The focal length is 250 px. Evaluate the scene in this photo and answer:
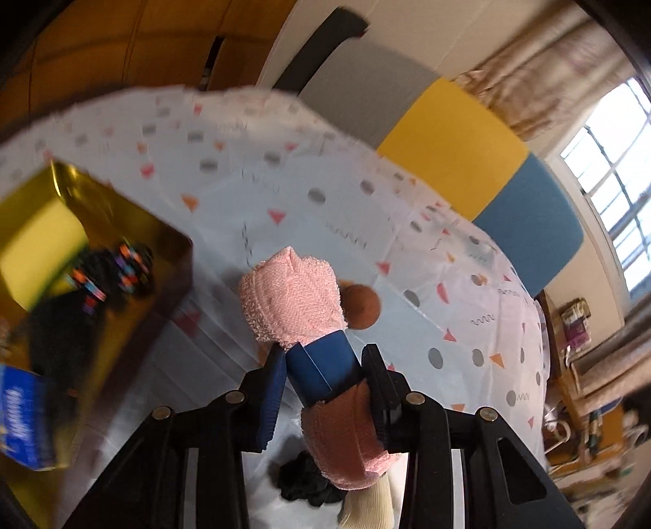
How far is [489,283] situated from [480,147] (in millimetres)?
449

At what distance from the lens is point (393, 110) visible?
0.630 meters

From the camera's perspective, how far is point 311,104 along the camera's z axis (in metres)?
0.726

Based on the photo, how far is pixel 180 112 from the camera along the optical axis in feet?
1.190

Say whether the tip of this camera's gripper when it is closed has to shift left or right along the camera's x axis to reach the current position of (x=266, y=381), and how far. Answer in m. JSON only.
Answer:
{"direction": "left", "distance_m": 0.023}

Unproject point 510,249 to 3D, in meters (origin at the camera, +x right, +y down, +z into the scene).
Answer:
(0.602, -0.112, 0.637)

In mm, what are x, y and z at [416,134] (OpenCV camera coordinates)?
(286, -464, 635)

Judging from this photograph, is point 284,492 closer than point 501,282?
Yes

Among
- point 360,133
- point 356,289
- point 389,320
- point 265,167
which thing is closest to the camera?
point 356,289

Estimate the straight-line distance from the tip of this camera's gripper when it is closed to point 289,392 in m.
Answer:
0.097

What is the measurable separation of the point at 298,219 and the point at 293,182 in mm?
83

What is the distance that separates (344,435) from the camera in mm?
91

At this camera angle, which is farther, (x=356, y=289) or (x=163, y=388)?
(x=356, y=289)

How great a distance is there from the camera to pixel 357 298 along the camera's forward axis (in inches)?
9.34

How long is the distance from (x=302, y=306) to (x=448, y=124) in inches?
30.72

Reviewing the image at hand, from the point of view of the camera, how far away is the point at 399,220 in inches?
18.33

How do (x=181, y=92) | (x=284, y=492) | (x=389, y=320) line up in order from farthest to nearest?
(x=181, y=92) > (x=389, y=320) > (x=284, y=492)

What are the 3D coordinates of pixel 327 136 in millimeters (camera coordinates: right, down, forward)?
(8, -359, 531)

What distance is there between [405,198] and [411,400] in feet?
1.858

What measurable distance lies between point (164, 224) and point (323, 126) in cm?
55.3

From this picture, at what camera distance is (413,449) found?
6.0cm

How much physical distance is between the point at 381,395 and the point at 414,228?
0.460 meters

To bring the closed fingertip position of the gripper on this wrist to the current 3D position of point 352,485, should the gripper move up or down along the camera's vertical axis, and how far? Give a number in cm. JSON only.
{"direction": "down", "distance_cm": 5.6}

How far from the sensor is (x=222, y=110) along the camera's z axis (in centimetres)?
40.8

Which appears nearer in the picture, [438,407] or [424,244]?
[438,407]

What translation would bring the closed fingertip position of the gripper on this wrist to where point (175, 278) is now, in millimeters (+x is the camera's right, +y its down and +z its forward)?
(-108, -41, 29)

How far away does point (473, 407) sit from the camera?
28.0 centimetres
